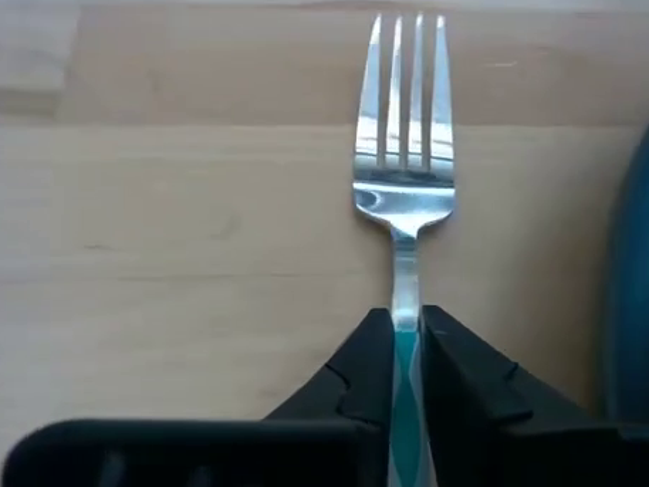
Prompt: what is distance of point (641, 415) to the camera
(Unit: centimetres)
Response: ~10.2cm.

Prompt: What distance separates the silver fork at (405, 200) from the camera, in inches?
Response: ~5.0in.

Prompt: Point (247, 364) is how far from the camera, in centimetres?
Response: ~11.4cm.

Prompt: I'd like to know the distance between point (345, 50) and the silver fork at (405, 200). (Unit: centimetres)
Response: ~5.8cm.

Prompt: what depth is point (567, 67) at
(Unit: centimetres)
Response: ~14.8cm.

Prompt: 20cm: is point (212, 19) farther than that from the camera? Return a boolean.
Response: False

